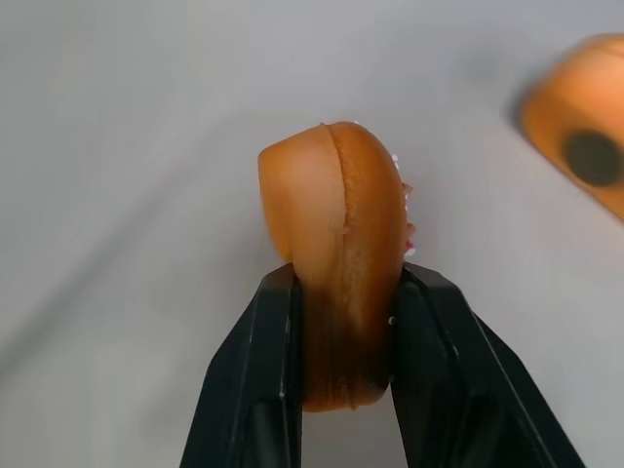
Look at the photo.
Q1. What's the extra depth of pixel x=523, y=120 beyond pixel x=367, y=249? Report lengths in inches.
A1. 3.3 inches

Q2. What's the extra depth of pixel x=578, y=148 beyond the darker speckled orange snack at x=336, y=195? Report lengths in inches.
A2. 2.6 inches

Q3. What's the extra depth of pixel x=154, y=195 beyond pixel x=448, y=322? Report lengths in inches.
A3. 2.7 inches

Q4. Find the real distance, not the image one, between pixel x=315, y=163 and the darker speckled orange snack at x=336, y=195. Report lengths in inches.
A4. 0.4 inches

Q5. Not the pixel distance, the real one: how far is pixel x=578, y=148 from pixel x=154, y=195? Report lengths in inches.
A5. 6.2 inches

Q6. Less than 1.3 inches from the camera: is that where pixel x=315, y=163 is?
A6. nope

